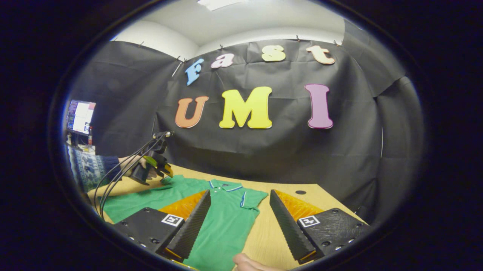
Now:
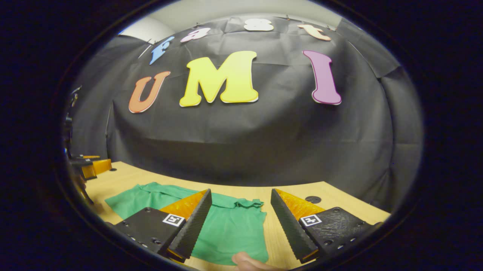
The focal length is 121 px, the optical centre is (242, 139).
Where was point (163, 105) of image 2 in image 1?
[206, 124]
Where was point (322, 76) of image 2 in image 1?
[318, 106]
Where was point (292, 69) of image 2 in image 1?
[296, 102]
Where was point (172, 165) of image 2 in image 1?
[211, 166]
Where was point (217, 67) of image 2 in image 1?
[244, 100]
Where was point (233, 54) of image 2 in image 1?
[255, 90]
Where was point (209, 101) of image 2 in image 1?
[240, 125]
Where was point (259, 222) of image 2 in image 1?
[263, 198]
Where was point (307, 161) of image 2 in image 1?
[303, 168]
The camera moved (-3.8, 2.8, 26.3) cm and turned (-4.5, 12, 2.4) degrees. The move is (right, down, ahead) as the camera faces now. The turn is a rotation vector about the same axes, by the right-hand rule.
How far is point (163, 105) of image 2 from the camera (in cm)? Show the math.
In image 1: (206, 124)
Lens distortion: too large to triangulate
Depth by eye ≈ 46.4 cm
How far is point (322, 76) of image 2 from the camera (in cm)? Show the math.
In image 1: (318, 106)
Lens distortion: too large to triangulate
Depth by eye ≈ 35.4 cm
